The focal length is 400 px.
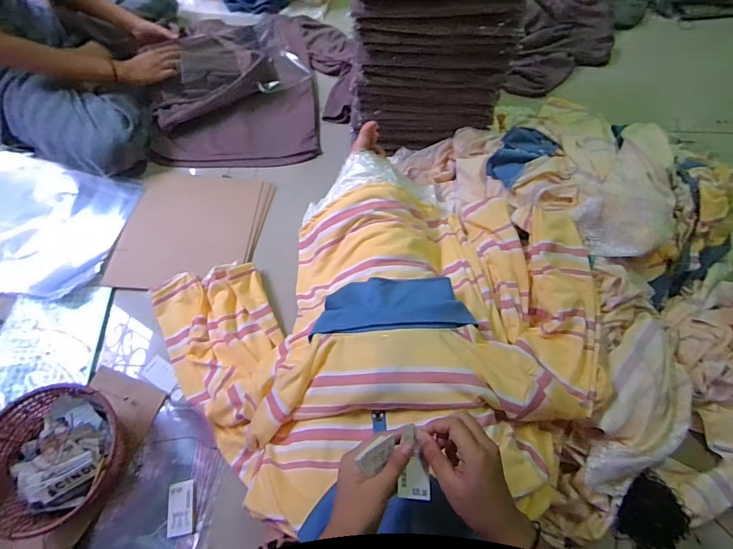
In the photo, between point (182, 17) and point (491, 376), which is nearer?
point (491, 376)

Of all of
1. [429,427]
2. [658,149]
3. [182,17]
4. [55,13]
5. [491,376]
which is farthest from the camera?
[182,17]

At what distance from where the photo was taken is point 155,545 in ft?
1.911

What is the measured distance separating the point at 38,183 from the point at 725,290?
1362 mm

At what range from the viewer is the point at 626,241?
2.187ft

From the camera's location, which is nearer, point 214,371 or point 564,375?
point 564,375

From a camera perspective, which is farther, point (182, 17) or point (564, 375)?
point (182, 17)

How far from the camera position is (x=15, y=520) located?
1.860 ft

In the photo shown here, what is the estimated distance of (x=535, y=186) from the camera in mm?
734

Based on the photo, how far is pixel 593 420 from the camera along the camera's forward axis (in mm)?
585

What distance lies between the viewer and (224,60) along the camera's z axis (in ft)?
3.149

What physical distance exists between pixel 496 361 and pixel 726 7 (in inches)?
55.09

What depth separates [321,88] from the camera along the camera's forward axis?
1.020 m

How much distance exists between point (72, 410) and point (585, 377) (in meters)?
0.760

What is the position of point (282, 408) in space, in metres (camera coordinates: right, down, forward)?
(-0.113, 0.179, 0.541)

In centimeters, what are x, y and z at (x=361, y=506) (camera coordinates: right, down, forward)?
(-0.5, 21.3, 37.0)

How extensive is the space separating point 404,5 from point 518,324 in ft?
1.750

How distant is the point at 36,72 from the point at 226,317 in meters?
0.683

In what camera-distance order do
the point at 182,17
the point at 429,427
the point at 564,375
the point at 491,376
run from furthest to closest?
the point at 182,17
the point at 564,375
the point at 491,376
the point at 429,427

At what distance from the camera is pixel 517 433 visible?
55.0cm

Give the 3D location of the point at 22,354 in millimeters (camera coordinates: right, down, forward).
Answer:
(-590, 137, 693)

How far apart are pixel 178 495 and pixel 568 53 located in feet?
4.160

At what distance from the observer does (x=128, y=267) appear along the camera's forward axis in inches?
30.52
